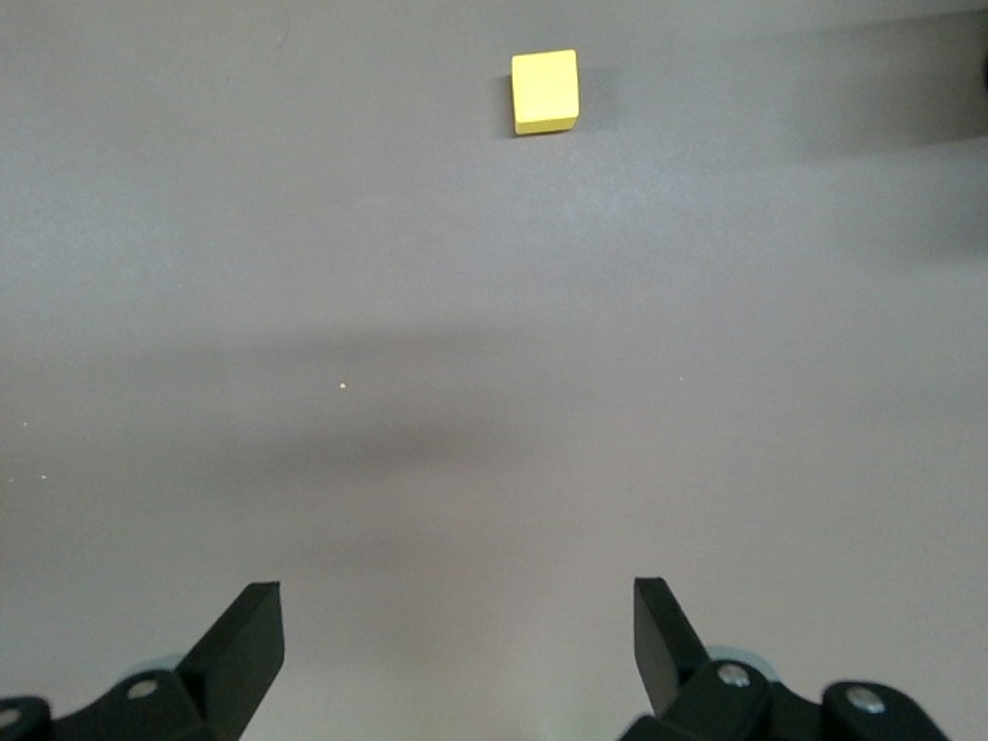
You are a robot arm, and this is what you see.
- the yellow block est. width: 5.0 cm
